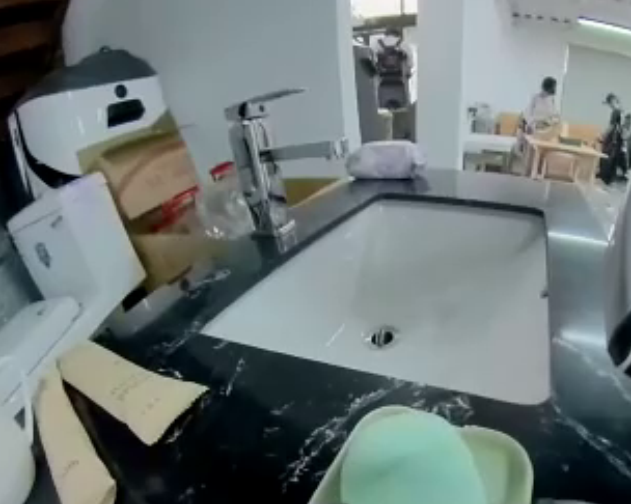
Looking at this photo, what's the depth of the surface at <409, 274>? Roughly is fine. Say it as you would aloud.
fifty-two centimetres
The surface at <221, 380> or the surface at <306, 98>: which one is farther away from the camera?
the surface at <306, 98>
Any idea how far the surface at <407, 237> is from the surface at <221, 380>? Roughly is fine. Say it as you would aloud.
forty-three centimetres
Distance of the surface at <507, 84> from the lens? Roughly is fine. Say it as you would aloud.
four hundred twelve centimetres
